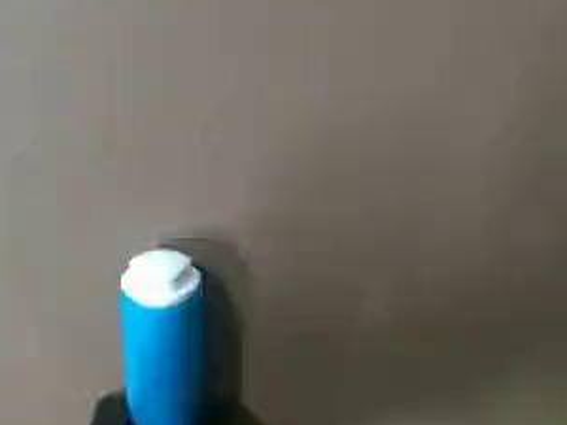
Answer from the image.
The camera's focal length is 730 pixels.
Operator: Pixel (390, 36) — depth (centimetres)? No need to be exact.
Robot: 13cm
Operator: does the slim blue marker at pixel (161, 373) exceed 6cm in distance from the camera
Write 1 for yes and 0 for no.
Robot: 1
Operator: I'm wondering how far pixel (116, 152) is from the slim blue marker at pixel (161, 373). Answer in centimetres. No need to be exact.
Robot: 4cm
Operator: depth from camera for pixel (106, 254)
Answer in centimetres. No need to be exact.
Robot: 14cm
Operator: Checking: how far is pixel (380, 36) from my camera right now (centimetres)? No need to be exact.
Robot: 13cm
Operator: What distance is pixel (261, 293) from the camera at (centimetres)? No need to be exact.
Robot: 14cm
